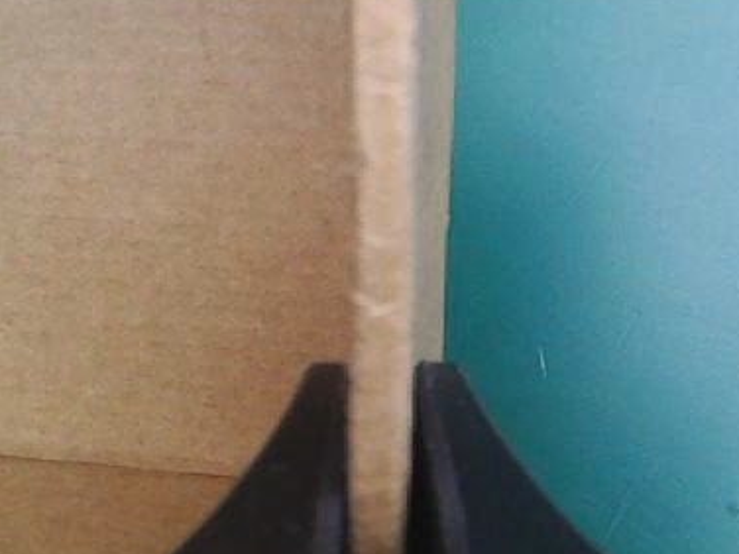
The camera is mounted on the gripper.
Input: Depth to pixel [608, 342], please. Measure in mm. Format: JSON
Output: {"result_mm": 338}
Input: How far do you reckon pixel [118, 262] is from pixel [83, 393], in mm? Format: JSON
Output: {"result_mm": 28}
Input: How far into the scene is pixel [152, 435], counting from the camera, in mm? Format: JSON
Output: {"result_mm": 193}
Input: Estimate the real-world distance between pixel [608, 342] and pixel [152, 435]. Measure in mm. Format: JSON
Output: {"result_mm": 191}
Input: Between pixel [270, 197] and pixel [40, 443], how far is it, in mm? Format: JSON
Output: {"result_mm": 69}
